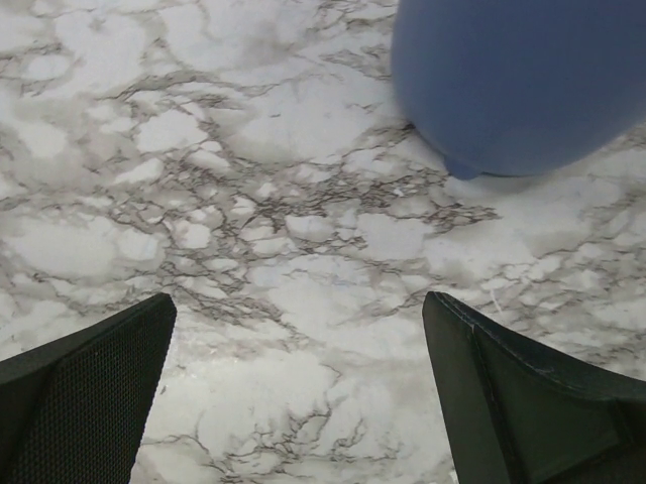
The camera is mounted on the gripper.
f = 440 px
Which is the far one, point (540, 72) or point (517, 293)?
Point (517, 293).

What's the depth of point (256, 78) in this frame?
15.7 inches.

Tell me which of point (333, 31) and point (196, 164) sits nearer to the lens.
Point (196, 164).

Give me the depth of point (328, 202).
14.5 inches.

